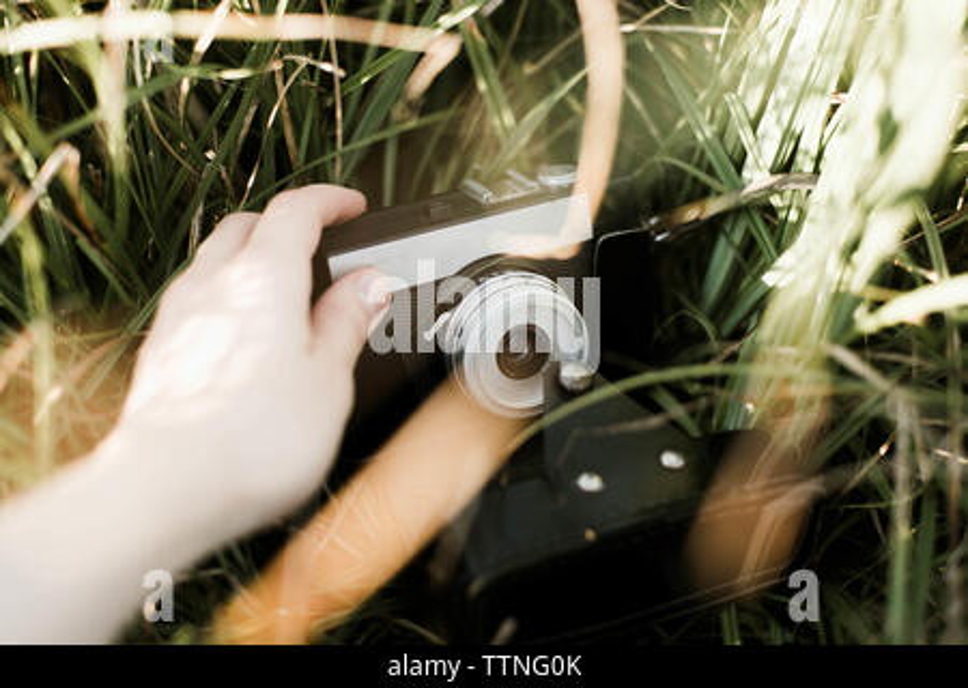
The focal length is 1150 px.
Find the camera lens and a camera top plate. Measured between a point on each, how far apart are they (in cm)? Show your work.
Camera lens: at (513, 340), depth ≈ 48.2 cm
Camera top plate: at (454, 228), depth ≈ 48.0 cm
Difference across the image ≈ 5.3 cm
Depth difference = 48.2 − 48.0 = 0.2 cm
Total distance = √(difference across the image² + depth difference²) = √(5.3² + 0.2²) = 5.3 cm
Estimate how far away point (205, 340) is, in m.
0.387
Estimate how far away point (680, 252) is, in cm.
55.9
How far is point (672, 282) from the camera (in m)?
0.558
